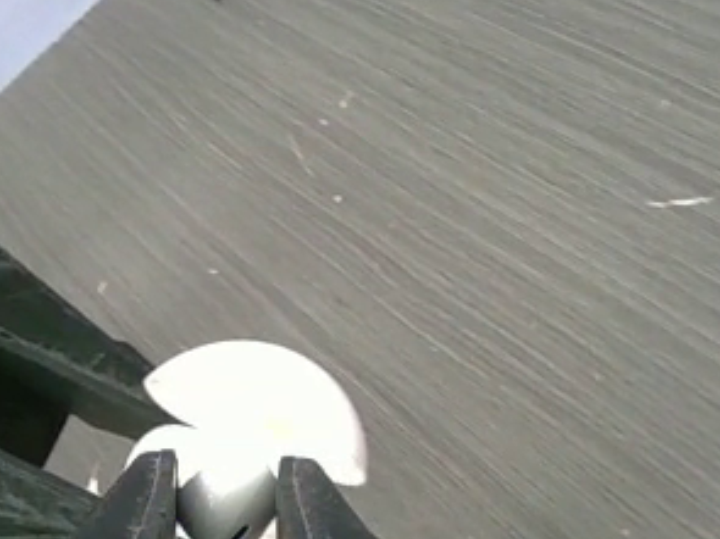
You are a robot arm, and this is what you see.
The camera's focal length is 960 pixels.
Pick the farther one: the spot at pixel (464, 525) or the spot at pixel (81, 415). the spot at pixel (464, 525)
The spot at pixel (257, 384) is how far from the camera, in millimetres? 179 mm
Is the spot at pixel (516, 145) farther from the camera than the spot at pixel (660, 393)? yes
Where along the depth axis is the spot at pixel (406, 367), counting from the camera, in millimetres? 422 mm
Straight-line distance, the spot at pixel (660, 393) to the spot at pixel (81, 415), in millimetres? 233 mm
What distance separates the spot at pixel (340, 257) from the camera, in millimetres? 469 mm
